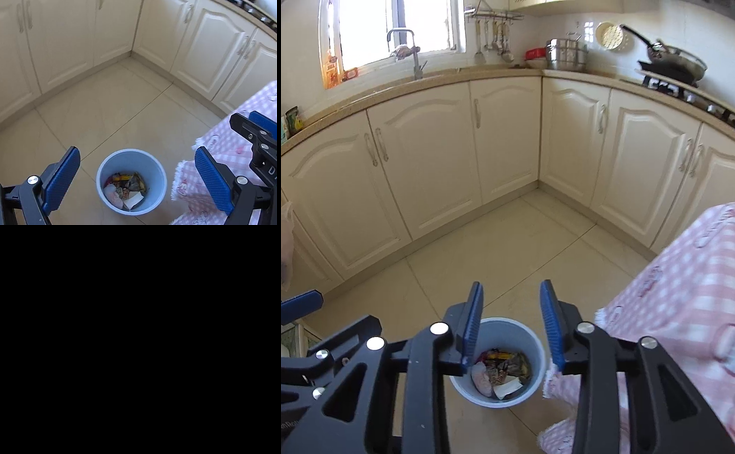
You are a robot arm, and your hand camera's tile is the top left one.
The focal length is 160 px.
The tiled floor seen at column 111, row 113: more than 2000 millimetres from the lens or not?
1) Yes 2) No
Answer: 2
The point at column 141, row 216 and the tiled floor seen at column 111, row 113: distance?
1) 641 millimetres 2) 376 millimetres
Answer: 1
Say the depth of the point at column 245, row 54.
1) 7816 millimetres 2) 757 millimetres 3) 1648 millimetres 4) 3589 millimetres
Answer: 2
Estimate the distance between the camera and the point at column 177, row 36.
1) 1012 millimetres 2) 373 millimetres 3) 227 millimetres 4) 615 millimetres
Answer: 1
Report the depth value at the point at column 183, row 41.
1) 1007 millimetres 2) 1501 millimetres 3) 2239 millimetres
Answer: 1
